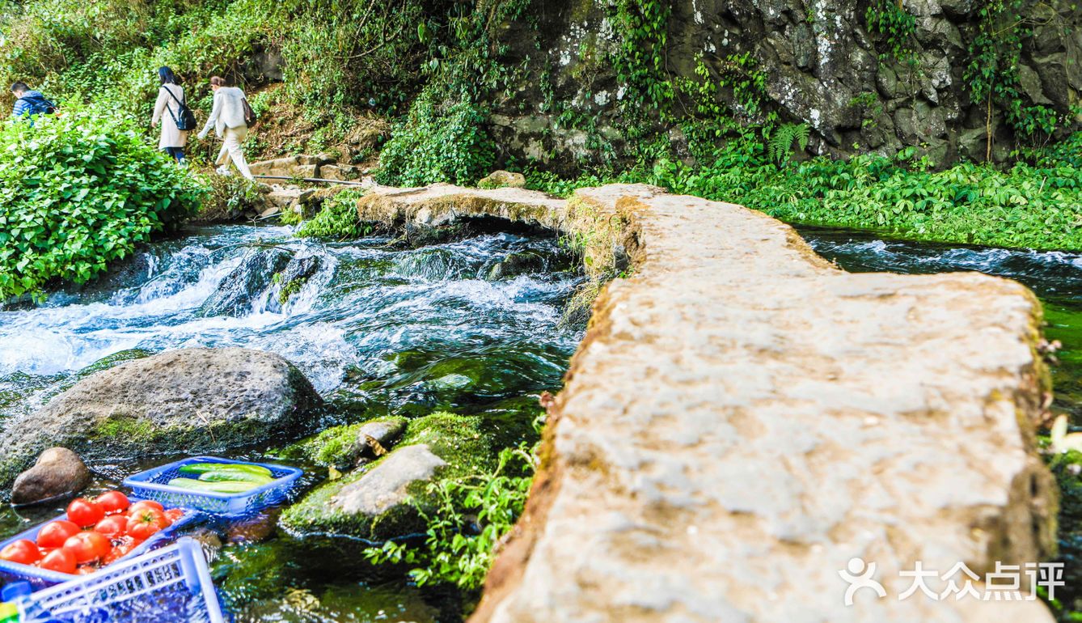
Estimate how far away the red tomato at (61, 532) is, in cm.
271.9
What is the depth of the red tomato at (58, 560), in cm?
252.3
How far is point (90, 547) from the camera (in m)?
2.590
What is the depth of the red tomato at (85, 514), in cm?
286.9
